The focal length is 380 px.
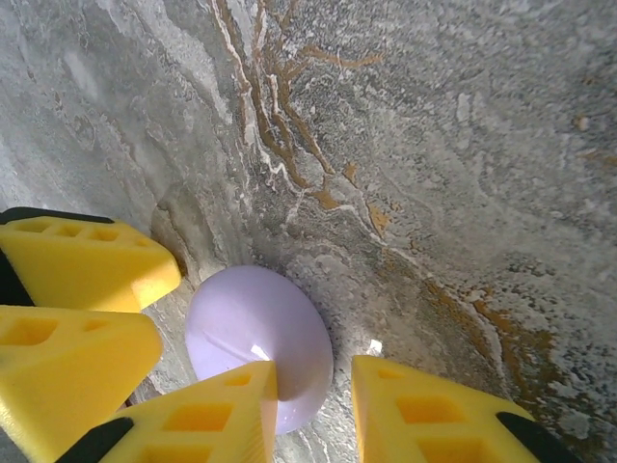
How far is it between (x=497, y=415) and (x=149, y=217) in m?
0.14

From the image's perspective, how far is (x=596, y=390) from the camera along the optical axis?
6.6cm

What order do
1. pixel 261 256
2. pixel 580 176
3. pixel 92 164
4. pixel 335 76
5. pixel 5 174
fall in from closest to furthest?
pixel 580 176 < pixel 335 76 < pixel 261 256 < pixel 92 164 < pixel 5 174

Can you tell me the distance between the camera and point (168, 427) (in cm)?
6.3

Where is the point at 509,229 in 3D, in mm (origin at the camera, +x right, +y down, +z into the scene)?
(37, 0, 69)

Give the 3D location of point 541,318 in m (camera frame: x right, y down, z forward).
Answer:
(0.043, 0.016, 0.069)

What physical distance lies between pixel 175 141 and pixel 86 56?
0.231 feet

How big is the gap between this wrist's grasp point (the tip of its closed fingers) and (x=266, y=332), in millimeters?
16

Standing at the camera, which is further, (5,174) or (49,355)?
(5,174)

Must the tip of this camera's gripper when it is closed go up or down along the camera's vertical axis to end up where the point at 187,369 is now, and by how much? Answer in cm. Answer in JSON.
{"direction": "down", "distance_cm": 2.5}

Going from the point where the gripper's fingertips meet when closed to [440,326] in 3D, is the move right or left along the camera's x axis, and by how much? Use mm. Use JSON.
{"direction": "right", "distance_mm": 28}

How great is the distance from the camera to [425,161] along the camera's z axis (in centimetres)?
7.6

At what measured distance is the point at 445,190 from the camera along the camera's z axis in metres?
0.07

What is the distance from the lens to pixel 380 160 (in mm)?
83

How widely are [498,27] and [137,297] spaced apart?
0.14 meters

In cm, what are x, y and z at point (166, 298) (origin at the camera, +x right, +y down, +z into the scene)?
(-6.2, 2.9, 16.2)

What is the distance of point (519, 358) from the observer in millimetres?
74

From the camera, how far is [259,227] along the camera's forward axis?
113 mm

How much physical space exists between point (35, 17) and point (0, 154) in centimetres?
14.0

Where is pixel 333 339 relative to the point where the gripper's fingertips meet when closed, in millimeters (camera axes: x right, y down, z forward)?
(5, -6, 11)

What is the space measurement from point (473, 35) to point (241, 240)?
0.274 feet

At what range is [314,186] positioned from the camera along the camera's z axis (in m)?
0.10

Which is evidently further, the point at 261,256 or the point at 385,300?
the point at 261,256

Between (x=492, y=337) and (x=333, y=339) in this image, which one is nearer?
(x=492, y=337)

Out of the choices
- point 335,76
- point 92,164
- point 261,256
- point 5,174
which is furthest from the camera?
point 5,174

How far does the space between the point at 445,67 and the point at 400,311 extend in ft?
0.17

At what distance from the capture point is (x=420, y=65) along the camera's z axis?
7.3cm
